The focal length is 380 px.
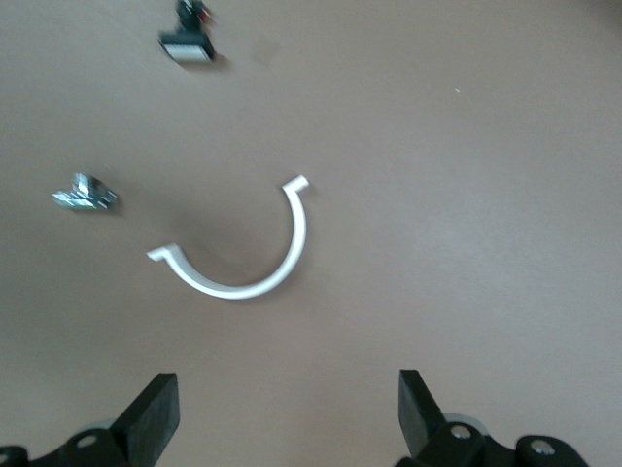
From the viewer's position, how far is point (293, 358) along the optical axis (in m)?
0.447

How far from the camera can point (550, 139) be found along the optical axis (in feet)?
1.365

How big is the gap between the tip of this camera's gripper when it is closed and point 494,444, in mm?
85

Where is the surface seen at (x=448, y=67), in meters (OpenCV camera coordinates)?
(0.148, -0.188, 0.413)

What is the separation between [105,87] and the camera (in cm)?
42.6

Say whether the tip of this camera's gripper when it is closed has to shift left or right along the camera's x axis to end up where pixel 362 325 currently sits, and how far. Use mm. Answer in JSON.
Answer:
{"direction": "right", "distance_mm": 68}

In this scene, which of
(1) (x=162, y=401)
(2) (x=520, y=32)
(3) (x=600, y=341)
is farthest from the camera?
(3) (x=600, y=341)

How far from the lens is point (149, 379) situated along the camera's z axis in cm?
45.5

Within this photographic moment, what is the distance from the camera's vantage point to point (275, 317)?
44.3 cm

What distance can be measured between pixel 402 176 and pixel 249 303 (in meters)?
0.229

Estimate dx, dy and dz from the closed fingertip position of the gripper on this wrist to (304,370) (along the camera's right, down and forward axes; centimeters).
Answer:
(-0.1, 9.5, 28.3)

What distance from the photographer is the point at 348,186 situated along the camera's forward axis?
42.8 cm

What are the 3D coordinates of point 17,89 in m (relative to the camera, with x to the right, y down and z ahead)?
(-0.341, -0.169, 0.429)

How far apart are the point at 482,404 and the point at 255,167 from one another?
385 millimetres

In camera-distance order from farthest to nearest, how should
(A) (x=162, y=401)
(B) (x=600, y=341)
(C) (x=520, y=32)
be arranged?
(B) (x=600, y=341)
(C) (x=520, y=32)
(A) (x=162, y=401)

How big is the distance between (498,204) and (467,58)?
0.165 meters

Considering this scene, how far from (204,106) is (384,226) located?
24.5cm

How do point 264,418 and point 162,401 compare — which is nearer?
point 162,401

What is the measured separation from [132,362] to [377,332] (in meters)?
0.298

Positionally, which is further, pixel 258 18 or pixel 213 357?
pixel 213 357

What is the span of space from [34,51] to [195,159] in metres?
0.219

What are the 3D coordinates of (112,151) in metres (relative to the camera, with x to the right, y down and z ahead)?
(-0.233, -0.100, 0.432)

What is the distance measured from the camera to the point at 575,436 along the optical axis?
443mm

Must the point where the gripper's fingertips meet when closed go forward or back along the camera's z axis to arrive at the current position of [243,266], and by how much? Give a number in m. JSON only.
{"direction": "forward", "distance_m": 0.275}

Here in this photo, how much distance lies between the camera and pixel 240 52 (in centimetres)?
41.9

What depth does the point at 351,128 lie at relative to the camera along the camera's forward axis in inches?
16.62
